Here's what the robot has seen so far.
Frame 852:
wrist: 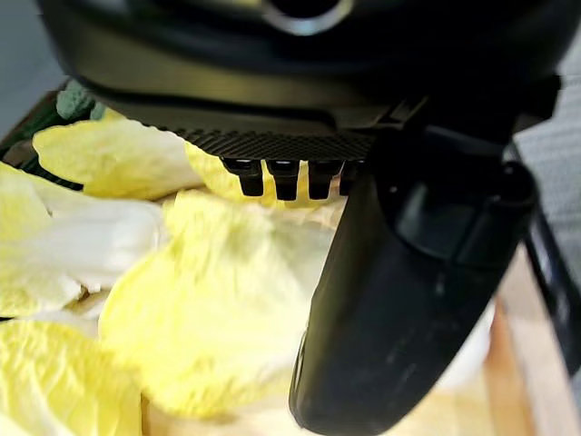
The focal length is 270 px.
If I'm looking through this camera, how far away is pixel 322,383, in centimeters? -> roughly 8.2 cm
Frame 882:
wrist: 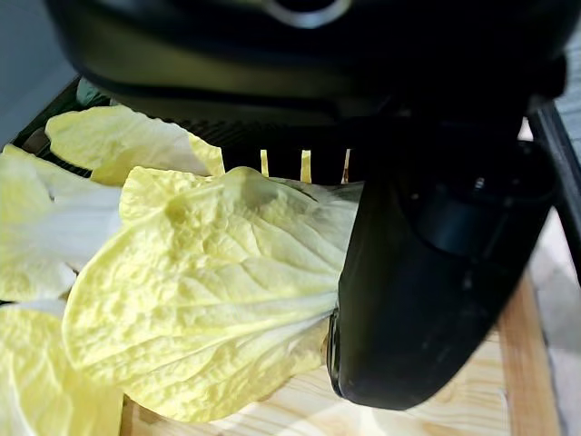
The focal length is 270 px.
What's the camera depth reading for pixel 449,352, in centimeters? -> roughly 6.1 cm
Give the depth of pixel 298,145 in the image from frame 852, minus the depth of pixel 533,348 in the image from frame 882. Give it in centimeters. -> -2.2 cm
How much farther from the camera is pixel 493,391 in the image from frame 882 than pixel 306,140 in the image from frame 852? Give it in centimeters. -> 3.6 cm
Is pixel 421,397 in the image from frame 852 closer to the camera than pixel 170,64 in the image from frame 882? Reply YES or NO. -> NO
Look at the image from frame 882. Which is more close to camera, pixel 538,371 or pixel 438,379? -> pixel 438,379
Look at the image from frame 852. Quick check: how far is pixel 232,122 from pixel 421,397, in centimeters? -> roughly 8.6 cm
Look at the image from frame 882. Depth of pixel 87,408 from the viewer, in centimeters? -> roughly 13.9 cm
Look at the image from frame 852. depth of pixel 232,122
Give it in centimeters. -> roughly 6.1 cm
